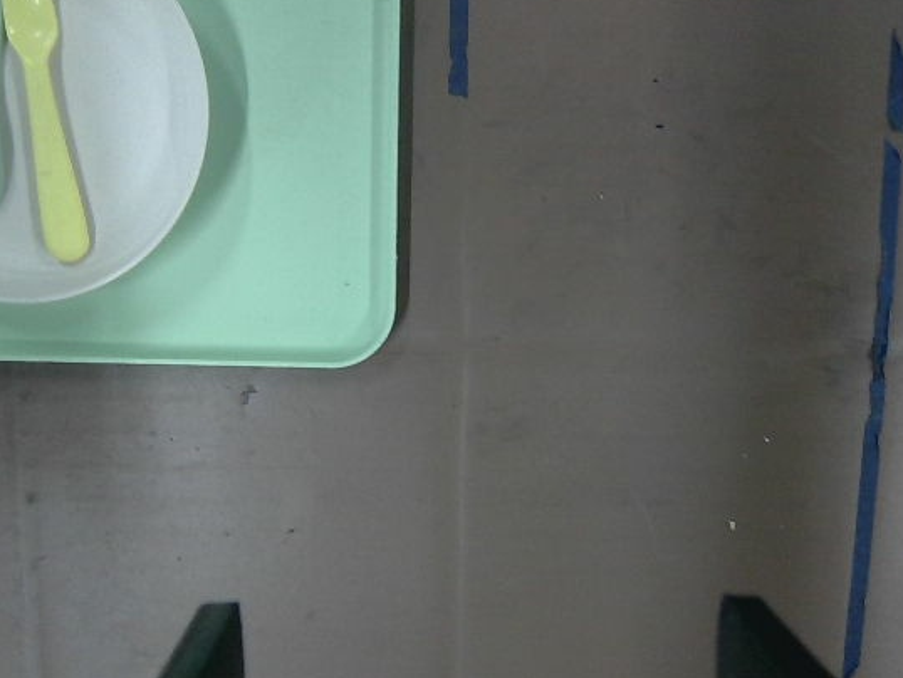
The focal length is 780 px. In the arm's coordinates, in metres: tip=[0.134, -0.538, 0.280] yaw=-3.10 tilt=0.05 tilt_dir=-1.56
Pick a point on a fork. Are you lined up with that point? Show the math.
Fork: at (32, 26)
Where the gripper would land: (440, 410)
Error right in the image ≈ -0.204 m
Error up in the image ≈ 0.209 m
Image right, in the arm's axes = (cos(yaw), sin(yaw)) = (cos(-3.10), sin(-3.10)) = (-0.999, -0.042)
Image up, in the arm's axes = (-sin(yaw), cos(yaw)) = (0.042, -0.999)
Move = error right · image right + error up · image up = -0.204 · (-0.999, -0.042) + 0.209 · (0.042, -0.999) = (0.213, -0.200) m
Target = tip + move = (0.134, -0.538) + (0.213, -0.200) = (0.347, -0.738) m
Length of the move = √(0.213² + (-0.200)²) = 0.292 m
Lined up (within 0.02 m)? 0.292 ≥ 0.02, so no
